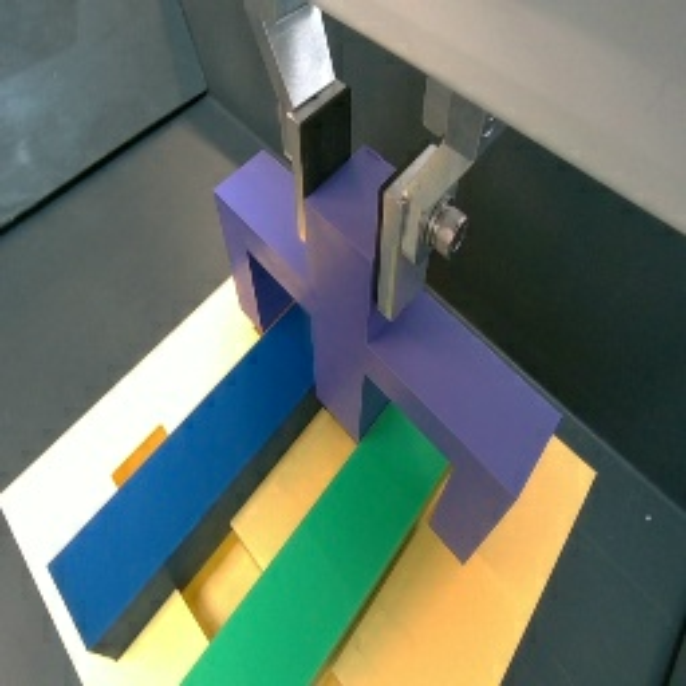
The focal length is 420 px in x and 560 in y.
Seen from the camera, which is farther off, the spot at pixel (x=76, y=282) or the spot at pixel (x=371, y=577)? the spot at pixel (x=76, y=282)
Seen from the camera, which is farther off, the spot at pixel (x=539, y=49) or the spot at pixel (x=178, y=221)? the spot at pixel (x=178, y=221)
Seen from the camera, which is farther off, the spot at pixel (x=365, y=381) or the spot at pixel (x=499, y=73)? the spot at pixel (x=365, y=381)
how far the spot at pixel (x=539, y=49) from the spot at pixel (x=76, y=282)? 38.7 cm
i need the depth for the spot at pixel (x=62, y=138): 39.8 cm
